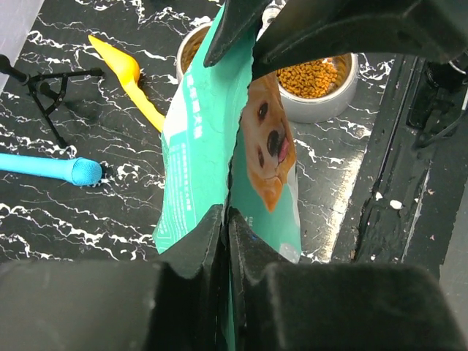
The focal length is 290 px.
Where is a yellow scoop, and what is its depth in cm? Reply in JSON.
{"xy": [121, 62], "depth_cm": 48.8}
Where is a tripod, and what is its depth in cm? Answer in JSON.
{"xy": [36, 83], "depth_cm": 46.5}
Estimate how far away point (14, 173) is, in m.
0.547
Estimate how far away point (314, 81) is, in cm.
46.7
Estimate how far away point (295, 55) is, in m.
0.126
